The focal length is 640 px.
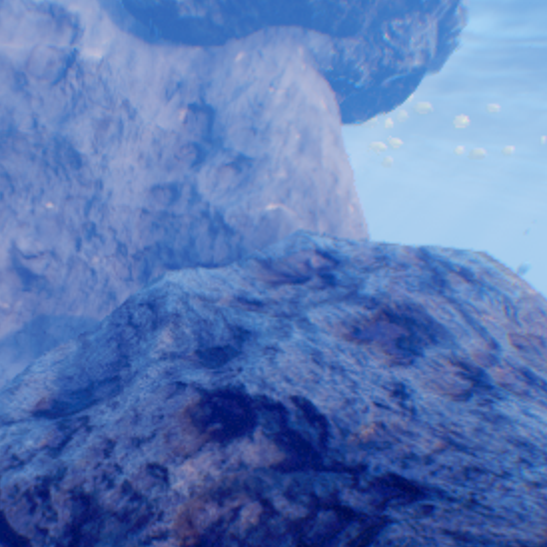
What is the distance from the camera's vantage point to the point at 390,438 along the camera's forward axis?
523 centimetres

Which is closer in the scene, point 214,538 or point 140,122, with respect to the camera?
point 214,538

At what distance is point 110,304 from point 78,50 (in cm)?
416

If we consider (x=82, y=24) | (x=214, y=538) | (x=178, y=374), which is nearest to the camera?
(x=214, y=538)

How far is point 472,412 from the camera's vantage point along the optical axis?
17.7 feet

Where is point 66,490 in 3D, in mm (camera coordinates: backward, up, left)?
(-5026, -1847, 1745)

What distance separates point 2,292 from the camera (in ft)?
31.1

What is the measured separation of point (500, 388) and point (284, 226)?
5.40 metres

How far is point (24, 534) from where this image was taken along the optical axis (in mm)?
4827

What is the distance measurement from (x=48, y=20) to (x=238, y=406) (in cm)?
812

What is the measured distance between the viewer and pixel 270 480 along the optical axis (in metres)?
5.08

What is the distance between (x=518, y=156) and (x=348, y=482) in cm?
4214

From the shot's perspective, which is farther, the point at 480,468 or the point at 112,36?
the point at 112,36

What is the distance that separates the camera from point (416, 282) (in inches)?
285

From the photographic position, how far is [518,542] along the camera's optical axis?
3.72 m

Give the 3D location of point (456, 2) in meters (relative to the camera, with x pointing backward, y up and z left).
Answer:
(-13.59, 4.77, -3.10)

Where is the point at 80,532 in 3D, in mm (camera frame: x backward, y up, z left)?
(-4703, -2076, 1526)

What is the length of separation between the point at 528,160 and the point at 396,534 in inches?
1720

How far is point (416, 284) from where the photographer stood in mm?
7200

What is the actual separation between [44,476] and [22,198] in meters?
6.22

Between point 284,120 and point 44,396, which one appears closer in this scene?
point 44,396

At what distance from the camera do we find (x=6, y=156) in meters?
10.2

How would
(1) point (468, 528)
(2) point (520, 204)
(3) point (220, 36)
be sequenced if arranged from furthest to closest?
(2) point (520, 204), (3) point (220, 36), (1) point (468, 528)
